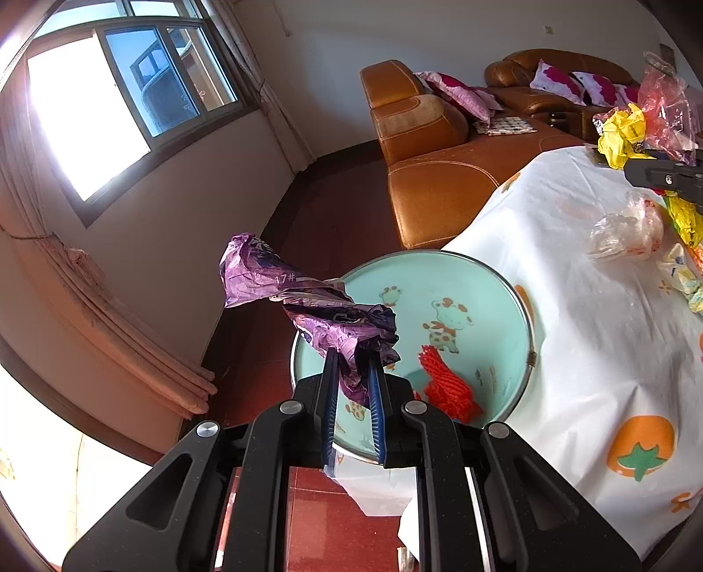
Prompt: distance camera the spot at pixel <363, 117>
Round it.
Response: Its depth is about 2.21 m.

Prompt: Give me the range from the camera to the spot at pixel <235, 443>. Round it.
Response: Somewhere near 0.07 m.

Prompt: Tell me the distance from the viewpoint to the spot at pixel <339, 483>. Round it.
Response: Roughly 0.35 m from the viewpoint.

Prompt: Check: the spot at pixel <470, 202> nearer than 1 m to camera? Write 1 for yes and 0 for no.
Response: 1

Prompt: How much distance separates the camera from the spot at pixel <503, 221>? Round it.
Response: Looks like 0.29 m.

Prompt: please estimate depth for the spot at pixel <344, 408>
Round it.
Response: Depth: 0.31 m.

